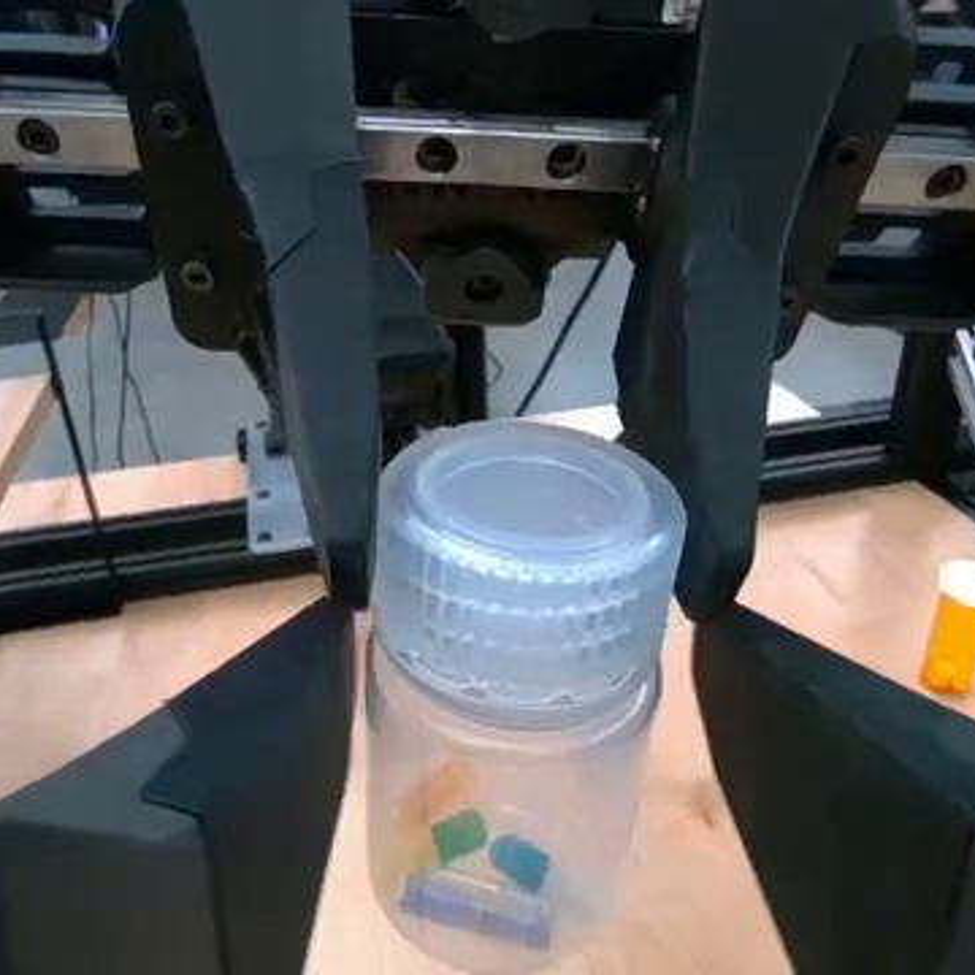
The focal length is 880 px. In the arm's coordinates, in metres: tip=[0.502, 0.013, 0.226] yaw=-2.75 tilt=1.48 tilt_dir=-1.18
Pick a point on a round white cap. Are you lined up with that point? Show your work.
Round white cap: pixel (968, 580)
Going straight down, the gripper lands at: (518, 649)
Offset right in the image ≈ 0.215 m
Offset up in the image ≈ 0.246 m
Image right, in the arm's axes = (cos(yaw), sin(yaw)) = (cos(-2.75), sin(-2.75)) = (-0.924, -0.382)
Image up, in the arm's axes = (-sin(yaw), cos(yaw)) = (0.382, -0.924)
Move = offset right × image right + offset up × image up = 0.215 × (-0.924, -0.382) + 0.246 × (0.382, -0.924) = (-0.105, -0.309) m
Target = tip + move = (0.502, 0.013) + (-0.105, -0.309) = (0.397, -0.296) m
Length of the move = √((-0.105)² + (-0.309)²) = 0.326 m
Lined up (within 0.02 m)? 0.326 ≥ 0.02, so no
